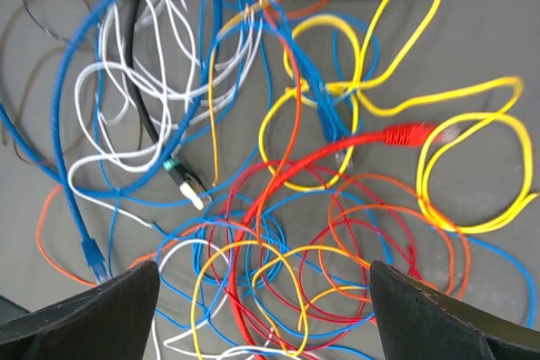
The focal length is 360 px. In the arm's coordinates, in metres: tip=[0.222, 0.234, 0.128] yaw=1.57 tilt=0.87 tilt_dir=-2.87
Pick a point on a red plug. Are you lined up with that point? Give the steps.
Red plug: at (411, 134)
Where the gripper would land if lowered straight down: (305, 246)
Gap right in the picture ≈ 0.063 m
Gap up in the picture ≈ 0.071 m
Picture right, in the arm's axes = (cos(yaw), sin(yaw)) = (cos(1.57), sin(1.57)) = (0.001, 1.000)
Picture up, in the arm's axes = (-sin(yaw), cos(yaw)) = (-1.000, 0.001)
Move = gap right × picture right + gap up × picture up = 0.063 × (0.001, 1.000) + 0.071 × (-1.000, 0.001) = (-0.071, 0.063) m
New position = tip + move = (0.222, 0.234) + (-0.071, 0.063) = (0.151, 0.297) m
Distance to move = √((-0.071)² + 0.063²) = 0.095 m
Lined up (within 0.02 m)? 0.095 ≥ 0.02, so no
